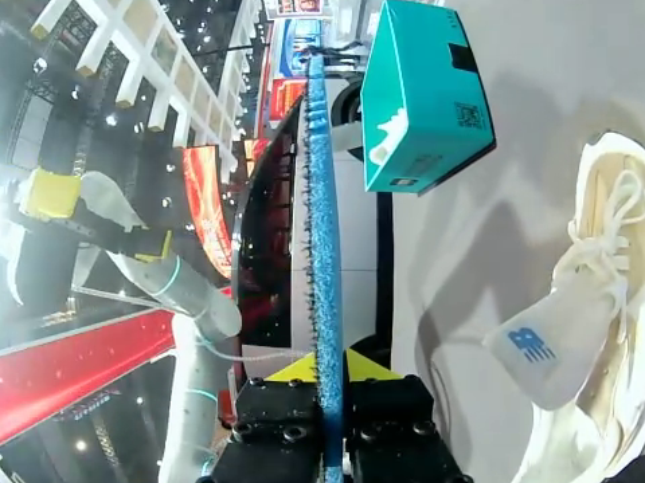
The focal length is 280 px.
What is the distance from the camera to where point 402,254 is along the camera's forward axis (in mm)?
870

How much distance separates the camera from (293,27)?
6.198 meters

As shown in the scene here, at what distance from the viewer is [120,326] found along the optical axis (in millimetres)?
4331

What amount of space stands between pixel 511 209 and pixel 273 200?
99.42 inches

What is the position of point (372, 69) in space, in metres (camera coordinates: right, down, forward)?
(0.120, -0.423, 0.598)

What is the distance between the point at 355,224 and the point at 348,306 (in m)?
0.769

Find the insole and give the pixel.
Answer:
[323,247]

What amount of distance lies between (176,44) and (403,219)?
7.440 m

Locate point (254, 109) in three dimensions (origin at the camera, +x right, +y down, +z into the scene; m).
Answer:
(-1.767, -3.428, 6.670)

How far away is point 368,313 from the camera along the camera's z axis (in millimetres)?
2592

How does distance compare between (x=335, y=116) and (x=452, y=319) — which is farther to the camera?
(x=335, y=116)

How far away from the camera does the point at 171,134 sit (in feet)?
19.137

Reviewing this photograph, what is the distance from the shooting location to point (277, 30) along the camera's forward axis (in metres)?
6.288

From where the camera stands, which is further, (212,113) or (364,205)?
(212,113)

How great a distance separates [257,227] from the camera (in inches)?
105.30

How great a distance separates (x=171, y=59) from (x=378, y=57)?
7.074 meters

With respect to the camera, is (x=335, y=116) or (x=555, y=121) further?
(x=335, y=116)

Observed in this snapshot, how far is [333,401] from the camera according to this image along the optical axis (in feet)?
0.257
